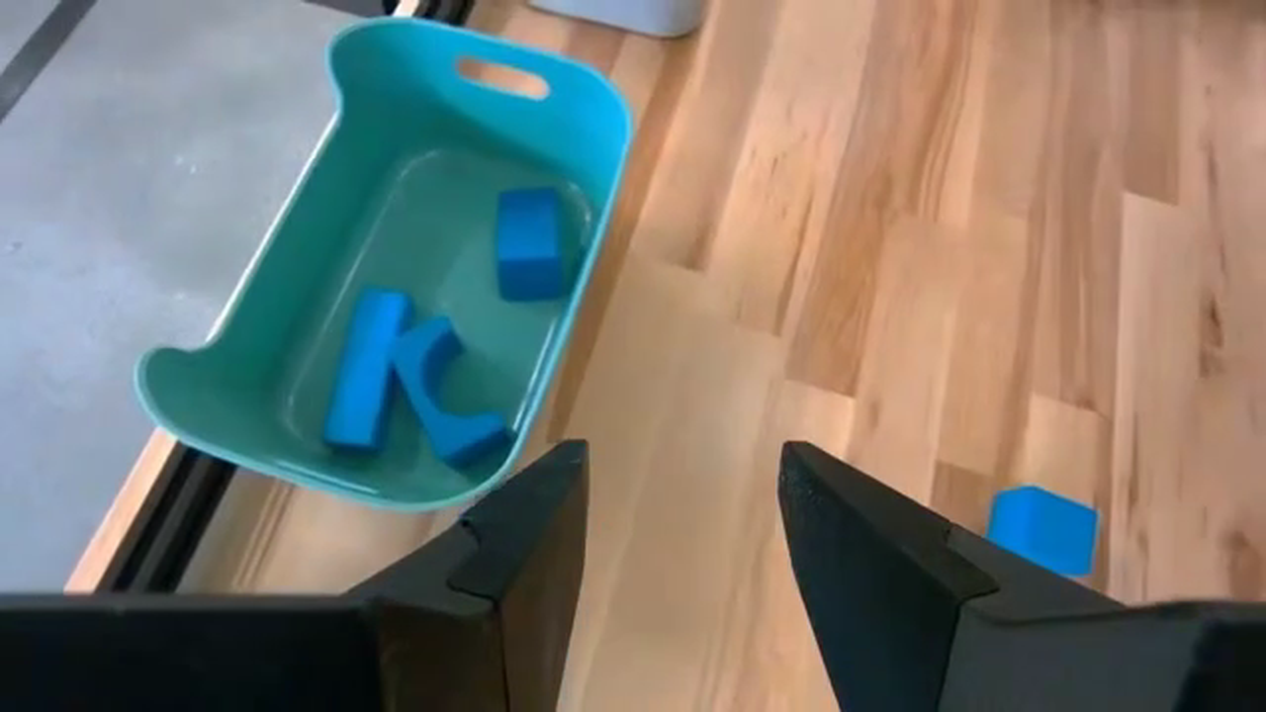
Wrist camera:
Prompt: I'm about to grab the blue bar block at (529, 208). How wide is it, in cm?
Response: The blue bar block at (529, 208): about 3.1 centimetres.

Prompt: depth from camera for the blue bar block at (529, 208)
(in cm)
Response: 32.4 centimetres from the camera.

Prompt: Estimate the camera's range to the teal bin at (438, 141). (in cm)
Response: I'd estimate 34.2 centimetres.

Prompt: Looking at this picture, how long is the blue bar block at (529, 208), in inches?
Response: Maybe 2.3 inches.

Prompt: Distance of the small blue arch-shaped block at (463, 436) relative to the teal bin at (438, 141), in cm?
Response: Roughly 16.8 centimetres in a straight line.

